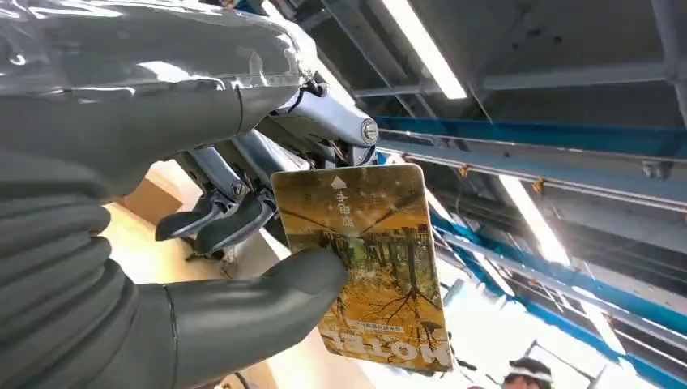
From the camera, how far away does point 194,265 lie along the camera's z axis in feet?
3.617
